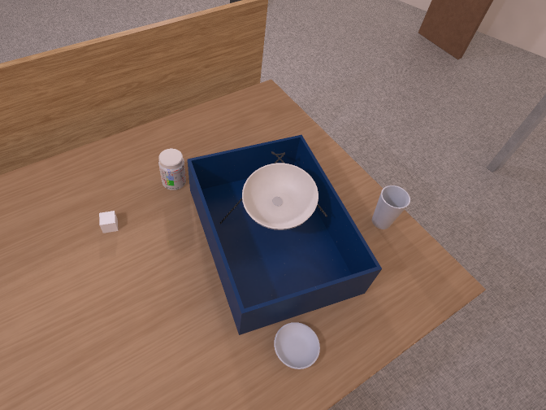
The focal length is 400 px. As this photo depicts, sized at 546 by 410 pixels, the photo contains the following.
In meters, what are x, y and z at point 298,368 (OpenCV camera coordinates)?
(0.049, 0.318, 0.782)

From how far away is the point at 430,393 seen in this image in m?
1.684

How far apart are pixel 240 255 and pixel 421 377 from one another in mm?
1204

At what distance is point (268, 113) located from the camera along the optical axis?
4.090ft

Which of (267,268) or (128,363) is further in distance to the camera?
(267,268)

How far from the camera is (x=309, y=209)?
908mm

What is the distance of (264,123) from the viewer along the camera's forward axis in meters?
1.219

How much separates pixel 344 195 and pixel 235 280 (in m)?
0.383

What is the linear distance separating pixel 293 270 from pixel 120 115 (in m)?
0.708

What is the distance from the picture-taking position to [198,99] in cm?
132.7

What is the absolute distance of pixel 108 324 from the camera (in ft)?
2.656

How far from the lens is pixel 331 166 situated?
1.141 m

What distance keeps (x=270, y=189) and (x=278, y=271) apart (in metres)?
0.194

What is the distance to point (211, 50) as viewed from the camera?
1216mm

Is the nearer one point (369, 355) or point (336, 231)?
point (369, 355)

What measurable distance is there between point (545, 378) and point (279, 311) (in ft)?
5.229

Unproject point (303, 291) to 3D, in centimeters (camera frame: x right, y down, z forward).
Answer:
(5.8, 16.6, 77.4)

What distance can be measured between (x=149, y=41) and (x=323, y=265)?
0.751 m

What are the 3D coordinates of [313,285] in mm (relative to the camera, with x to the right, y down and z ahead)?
(90, 181, 914)

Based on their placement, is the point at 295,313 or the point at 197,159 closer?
the point at 295,313

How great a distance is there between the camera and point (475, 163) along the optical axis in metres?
2.515
